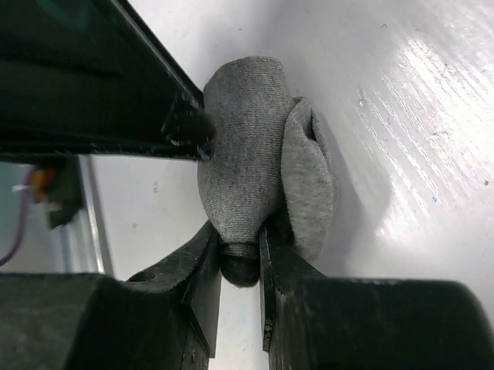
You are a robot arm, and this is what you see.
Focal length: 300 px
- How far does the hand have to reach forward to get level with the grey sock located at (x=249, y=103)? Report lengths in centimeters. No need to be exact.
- Approximately 2 centimetres
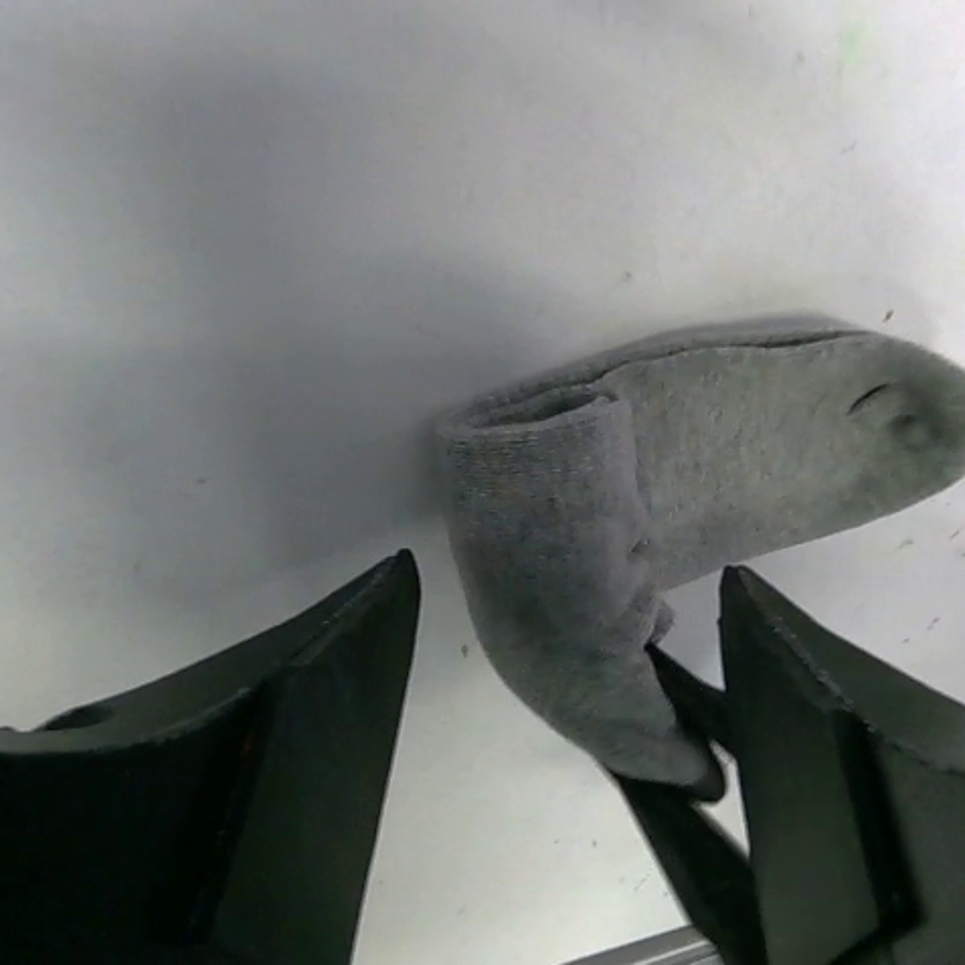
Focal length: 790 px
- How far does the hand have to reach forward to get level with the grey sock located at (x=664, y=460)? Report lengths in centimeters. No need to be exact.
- Approximately 4 centimetres
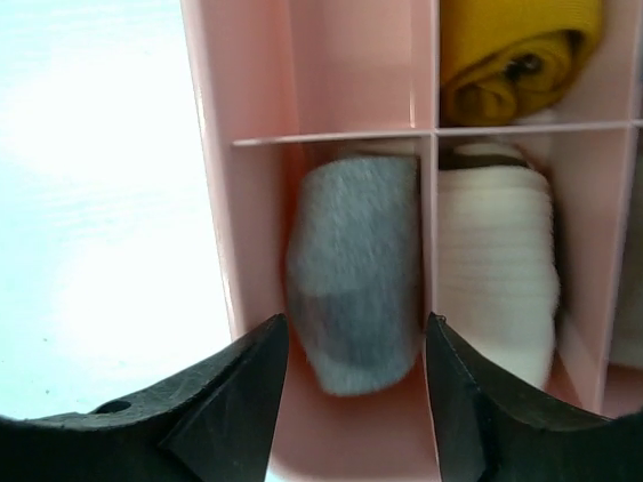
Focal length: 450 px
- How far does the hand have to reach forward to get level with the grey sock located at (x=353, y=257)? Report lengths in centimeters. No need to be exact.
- Approximately 2 centimetres
